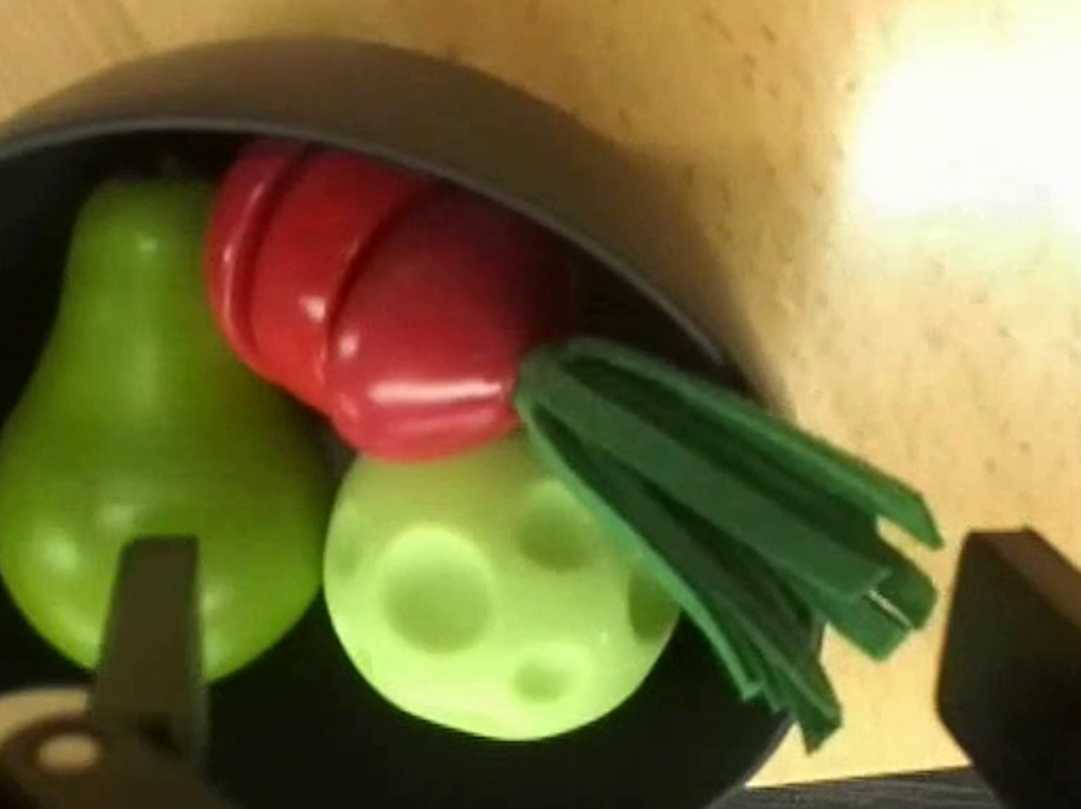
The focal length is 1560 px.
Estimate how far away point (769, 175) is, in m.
0.254
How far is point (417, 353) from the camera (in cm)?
22.5
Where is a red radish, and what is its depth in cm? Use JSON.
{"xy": [393, 304], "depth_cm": 22.3}
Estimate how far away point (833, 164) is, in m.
0.250
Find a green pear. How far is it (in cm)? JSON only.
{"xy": [145, 429], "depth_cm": 26.2}
